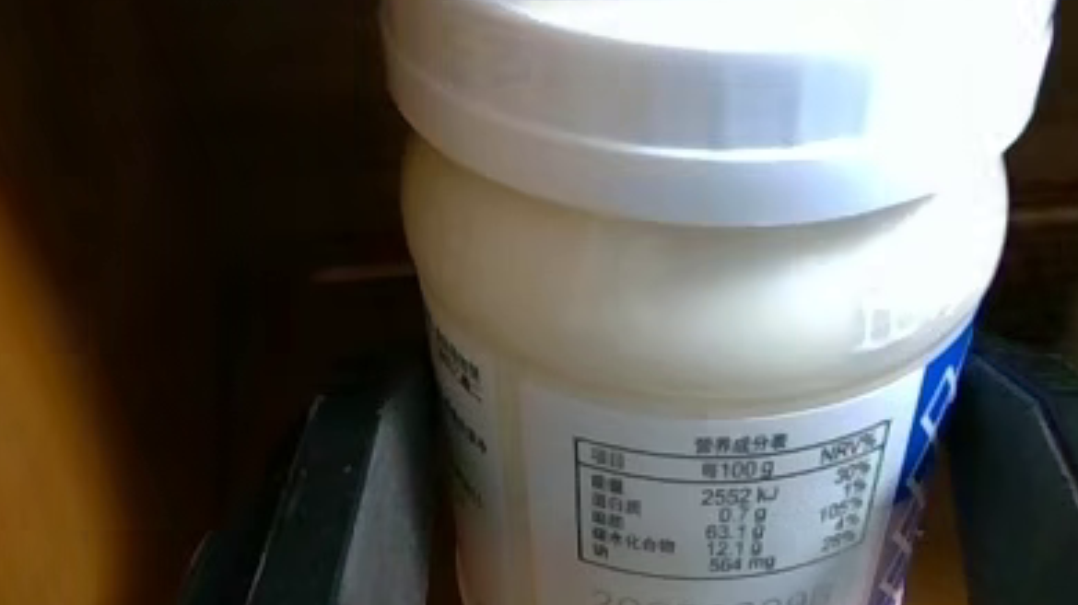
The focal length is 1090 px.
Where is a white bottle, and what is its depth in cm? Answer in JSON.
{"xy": [714, 67], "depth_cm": 6.3}
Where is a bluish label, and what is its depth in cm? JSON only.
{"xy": [941, 377], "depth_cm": 8.5}
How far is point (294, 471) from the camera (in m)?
0.080
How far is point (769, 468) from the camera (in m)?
0.081
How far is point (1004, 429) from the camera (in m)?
0.091
